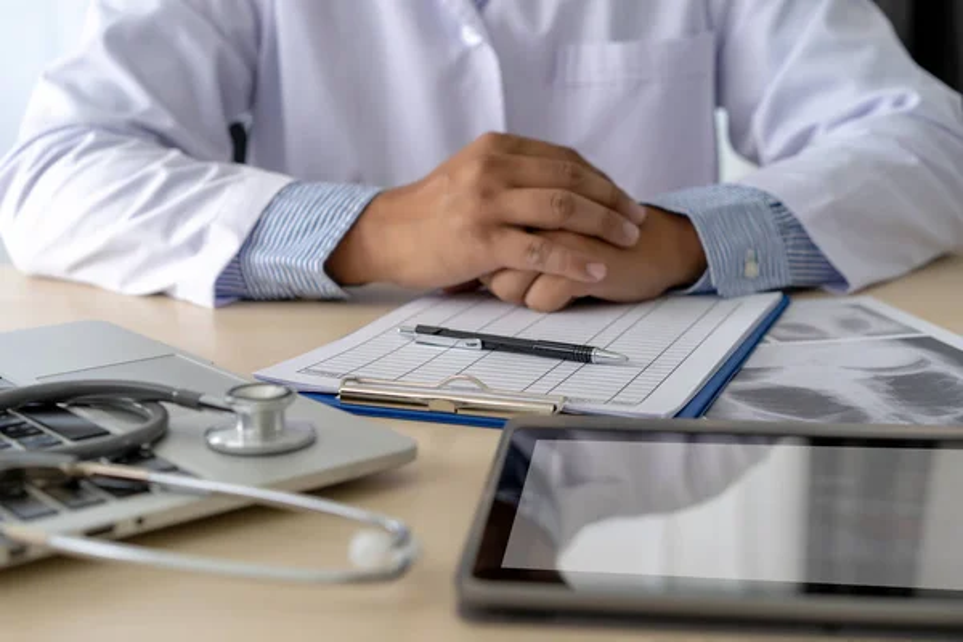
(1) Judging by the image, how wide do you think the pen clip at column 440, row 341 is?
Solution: 0.005 m or so.
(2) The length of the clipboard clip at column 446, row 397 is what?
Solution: 0.112 m.
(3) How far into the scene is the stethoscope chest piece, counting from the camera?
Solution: About 0.692 m.
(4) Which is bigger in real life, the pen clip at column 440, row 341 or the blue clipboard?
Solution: The blue clipboard, I'd say.
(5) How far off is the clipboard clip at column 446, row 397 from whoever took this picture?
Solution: Its depth is about 0.796 m.
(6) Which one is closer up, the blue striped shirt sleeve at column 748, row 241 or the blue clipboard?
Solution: That would be the blue clipboard.
